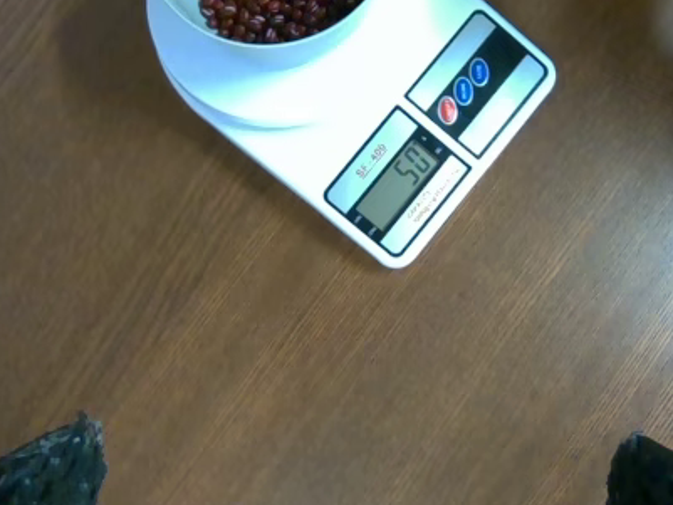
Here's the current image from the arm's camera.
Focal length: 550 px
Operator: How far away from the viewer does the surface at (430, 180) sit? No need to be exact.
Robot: 308 millimeters
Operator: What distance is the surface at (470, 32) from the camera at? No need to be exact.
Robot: 311 millimeters
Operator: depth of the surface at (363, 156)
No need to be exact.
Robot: 307 millimeters
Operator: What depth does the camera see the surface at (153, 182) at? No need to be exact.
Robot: 337 millimeters
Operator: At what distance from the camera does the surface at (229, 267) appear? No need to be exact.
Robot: 327 millimeters
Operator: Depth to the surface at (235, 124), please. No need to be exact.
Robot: 309 millimeters
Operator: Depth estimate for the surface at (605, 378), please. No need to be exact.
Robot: 305 millimeters
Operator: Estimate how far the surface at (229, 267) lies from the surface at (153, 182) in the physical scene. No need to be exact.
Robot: 70 millimeters
